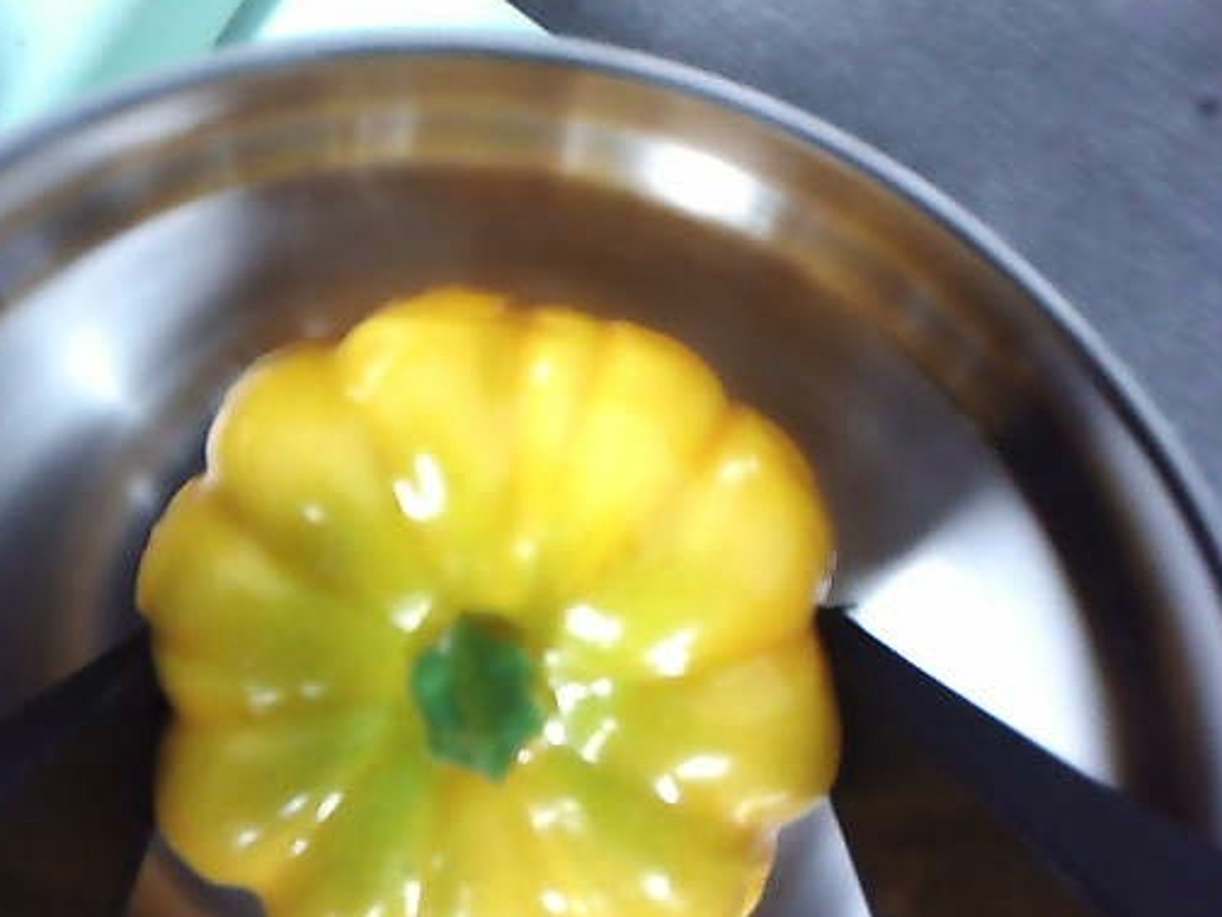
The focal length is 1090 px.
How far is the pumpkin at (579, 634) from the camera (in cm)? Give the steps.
Physical size ≈ 6.3 cm
Edges: (153, 634), (813, 634)
Size in the image = 813 - 153 = 660 px
Distance = focal length * physical size / size in the image = 1090 * 6.3 / 660 = 10.4 cm
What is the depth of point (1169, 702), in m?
0.112
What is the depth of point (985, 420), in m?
0.127
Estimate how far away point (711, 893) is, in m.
0.094
